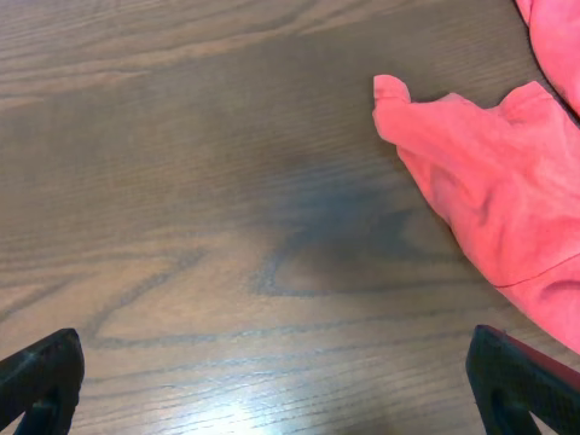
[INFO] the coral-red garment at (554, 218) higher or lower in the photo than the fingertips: higher
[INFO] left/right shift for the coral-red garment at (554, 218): 19.0cm to the right
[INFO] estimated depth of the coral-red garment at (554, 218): 26.3cm
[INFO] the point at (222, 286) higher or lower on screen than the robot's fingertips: higher
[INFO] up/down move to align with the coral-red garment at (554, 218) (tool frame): 4.0cm down
